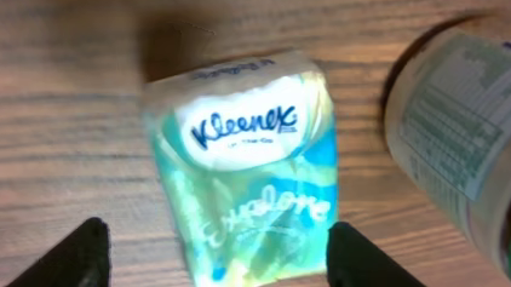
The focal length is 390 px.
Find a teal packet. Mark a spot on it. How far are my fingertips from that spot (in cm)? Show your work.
Where the fingertips would meet: pixel (228, 240), depth ≈ 9.5 cm
Teal packet: pixel (239, 116), depth ≈ 10.7 cm
Ahead = object depth - fingertip depth = 10.7 - 9.5 = 1.2 cm
Right of the fingertips ≈ 0.3 cm
Down from the fingertips ≈ -2.9 cm
Distance = sqrt(ahead^2 + right^2 + down^2) = sqrt(1.2^2 + 0.3^2 + (-2.9)^2) = 3.2 cm
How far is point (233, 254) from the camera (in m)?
0.126
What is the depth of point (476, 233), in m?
0.102
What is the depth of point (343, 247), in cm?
8.4
